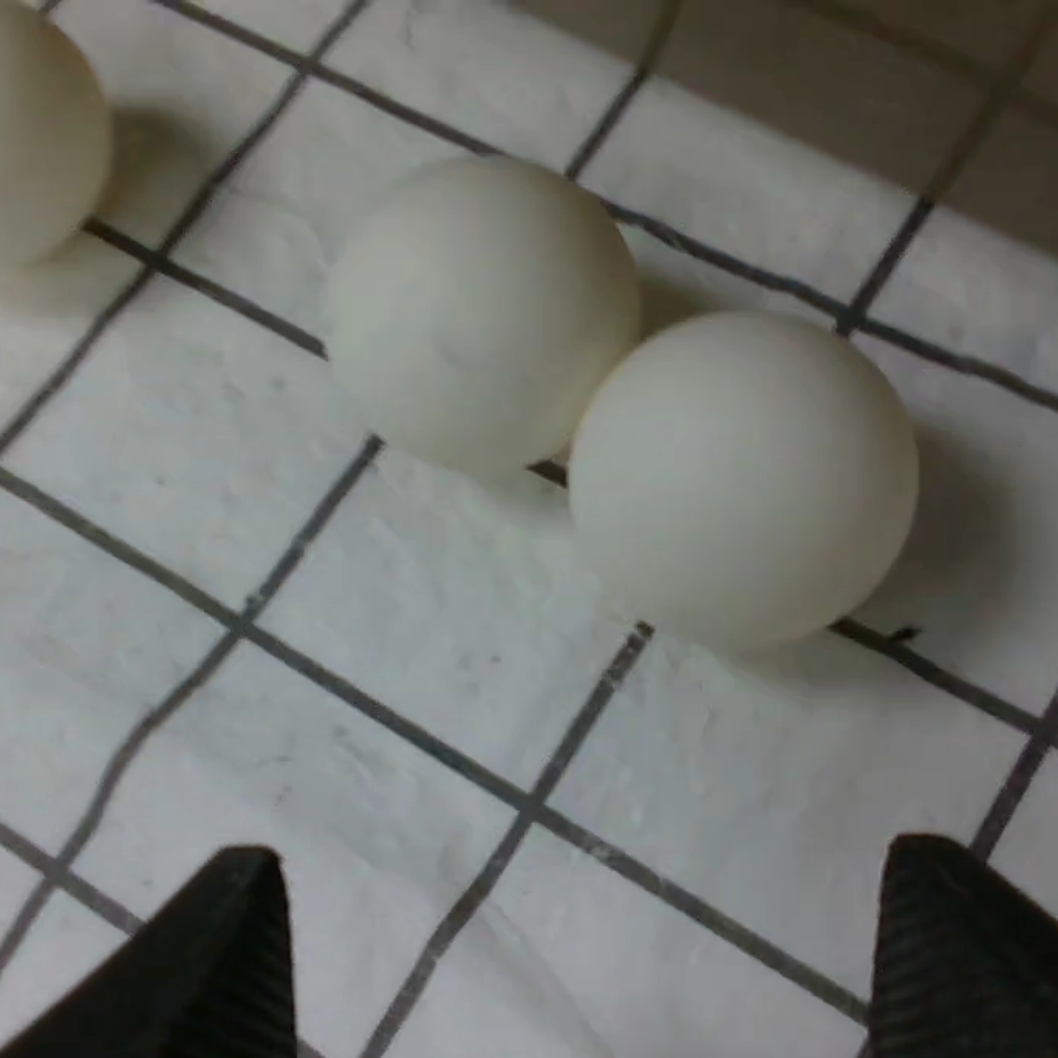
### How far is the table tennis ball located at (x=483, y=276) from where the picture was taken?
6.5 inches

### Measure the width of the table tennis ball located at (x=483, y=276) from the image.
1.4 inches

